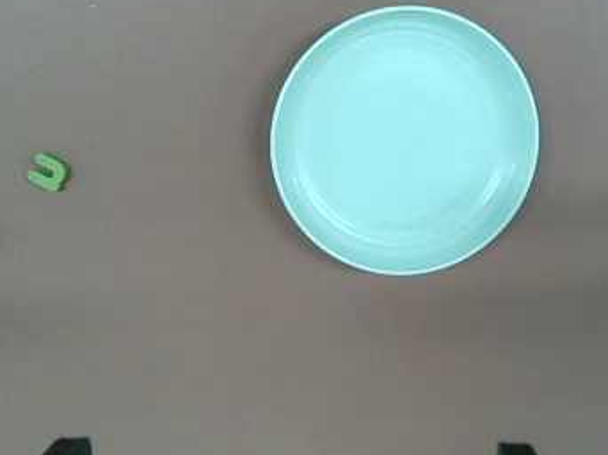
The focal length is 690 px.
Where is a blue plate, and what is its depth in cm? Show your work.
Pixel: (406, 118)
Opposite edges: (285, 200), (525, 80)
Span in pixels = √((525 - 285)² + (200 - 80)²) = 268 px
Physical span ≈ 19.7 cm
Distance = focal length · physical span / span in pixels = 690 · 19.7 / 268 = 50.7 cm
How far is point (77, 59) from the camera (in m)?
0.500
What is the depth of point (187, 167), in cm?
52.3
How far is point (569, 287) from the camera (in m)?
0.564
